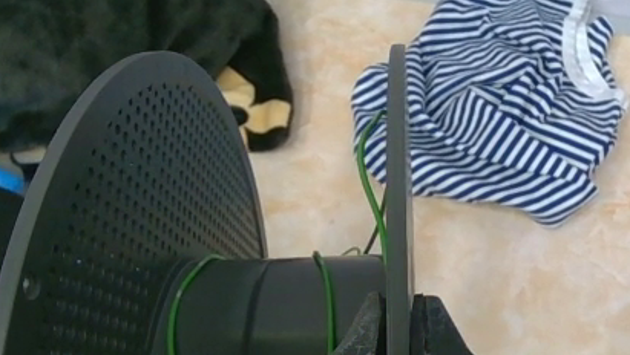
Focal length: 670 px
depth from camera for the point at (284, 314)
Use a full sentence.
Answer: Relative to the camera, the point at (284, 314) sits at a depth of 16.7 cm.
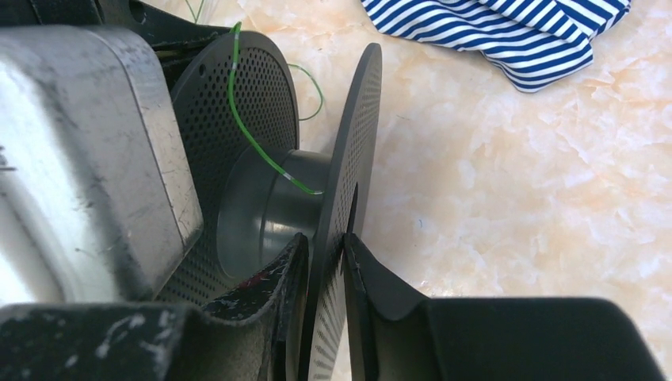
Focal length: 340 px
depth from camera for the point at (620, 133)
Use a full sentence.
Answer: Relative to the camera, the point at (620, 133) sits at a depth of 27.8 cm.
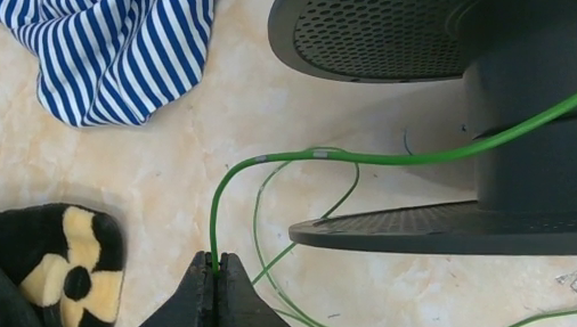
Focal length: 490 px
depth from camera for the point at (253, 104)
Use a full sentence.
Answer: Relative to the camera, the point at (253, 104) sits at a depth of 30.5 cm.
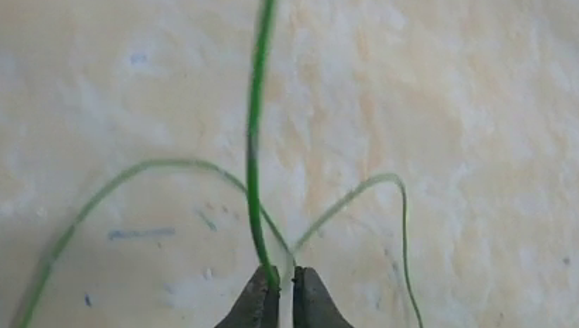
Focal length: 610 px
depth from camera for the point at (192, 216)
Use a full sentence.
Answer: Relative to the camera, the point at (192, 216) sits at a depth of 22.3 cm.
